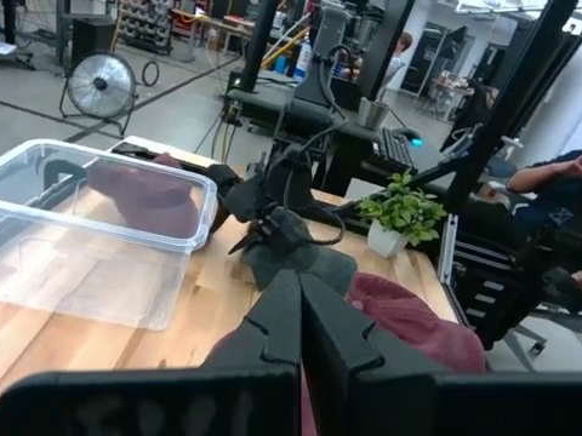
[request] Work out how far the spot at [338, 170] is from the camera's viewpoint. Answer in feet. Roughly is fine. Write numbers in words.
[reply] four feet
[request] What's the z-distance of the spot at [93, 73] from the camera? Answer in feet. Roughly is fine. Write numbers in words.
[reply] nine feet
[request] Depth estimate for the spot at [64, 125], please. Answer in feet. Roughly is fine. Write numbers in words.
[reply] eight feet
